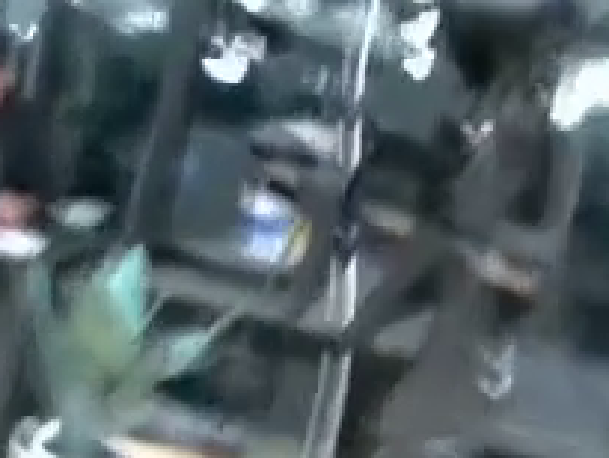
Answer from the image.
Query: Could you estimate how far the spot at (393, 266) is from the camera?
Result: 0.524 metres
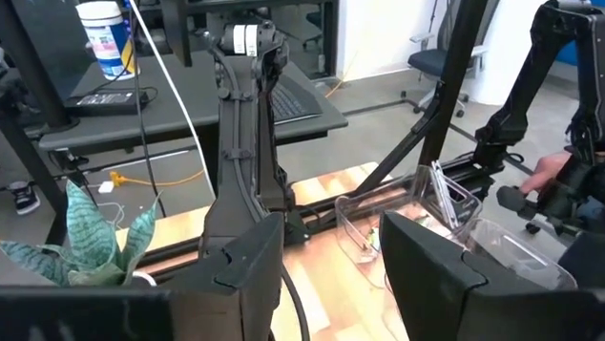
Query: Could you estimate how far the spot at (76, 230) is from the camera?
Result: 0.413 metres
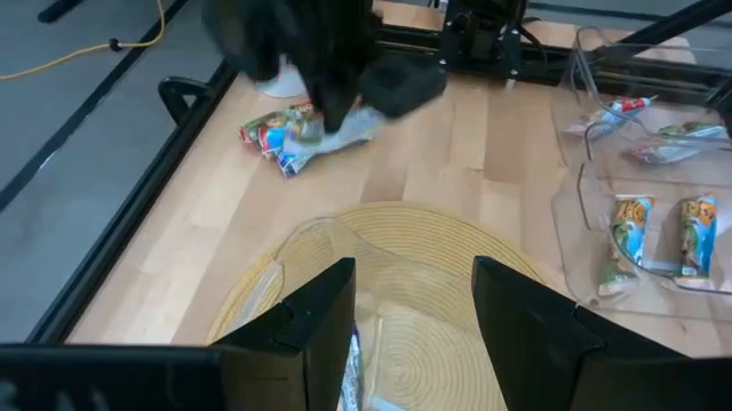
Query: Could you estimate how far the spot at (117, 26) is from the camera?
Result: 2.204 metres
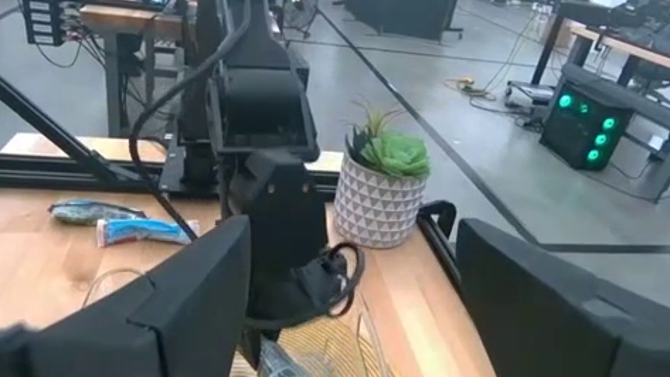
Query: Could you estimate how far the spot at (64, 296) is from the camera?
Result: 0.519 metres
